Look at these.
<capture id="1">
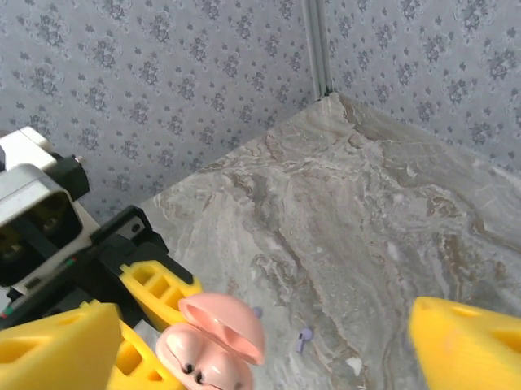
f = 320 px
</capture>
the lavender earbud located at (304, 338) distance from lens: 43.3cm
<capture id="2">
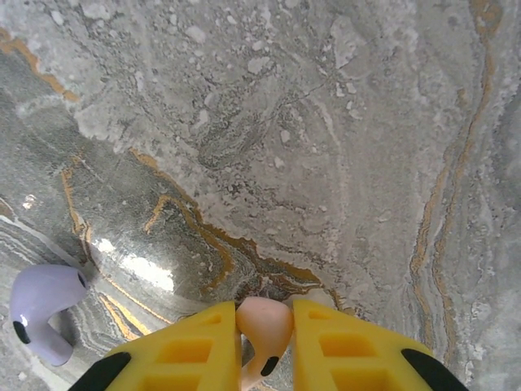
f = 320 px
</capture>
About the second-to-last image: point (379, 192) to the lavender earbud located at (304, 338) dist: 29.5cm
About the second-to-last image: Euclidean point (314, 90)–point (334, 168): 34.6cm
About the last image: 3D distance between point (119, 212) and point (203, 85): 4.0cm
